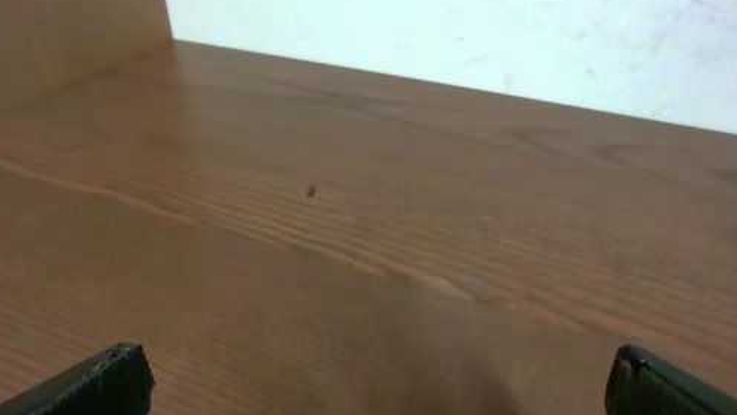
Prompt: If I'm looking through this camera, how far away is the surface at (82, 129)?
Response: roughly 19.6 in

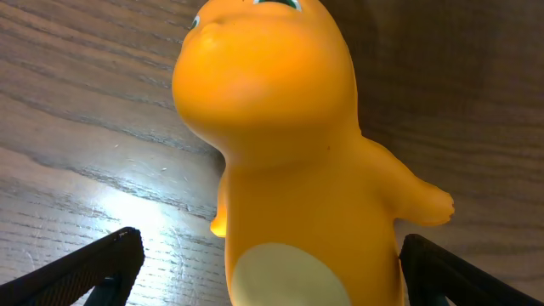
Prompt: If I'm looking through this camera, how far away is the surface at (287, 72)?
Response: roughly 3.0 in

